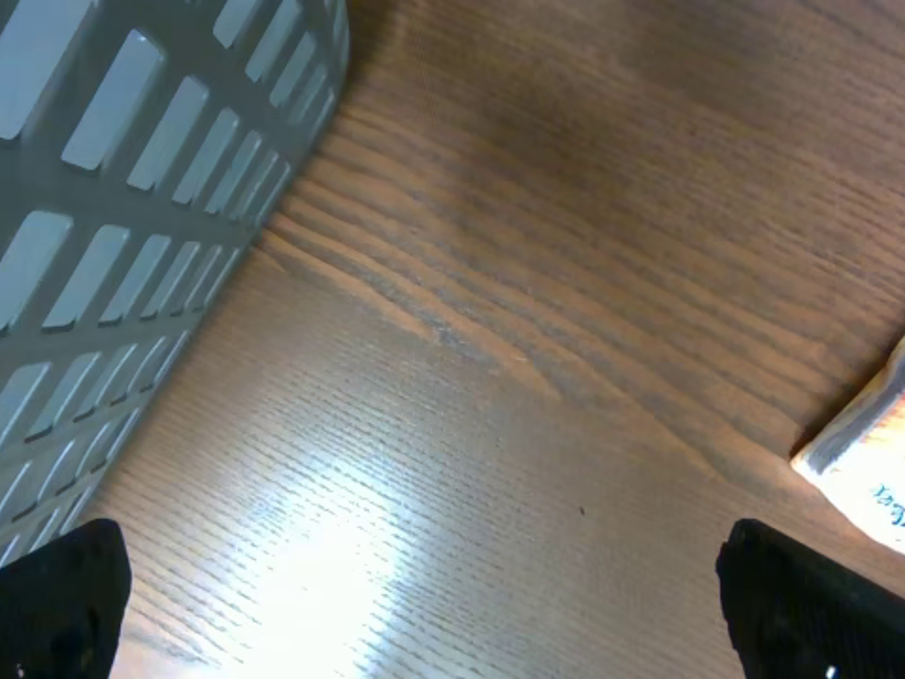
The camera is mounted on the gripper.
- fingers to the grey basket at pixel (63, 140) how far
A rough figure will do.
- about 9 centimeters
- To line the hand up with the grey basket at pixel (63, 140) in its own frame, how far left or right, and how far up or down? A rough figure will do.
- 6 centimeters to the left; 6 centimeters up
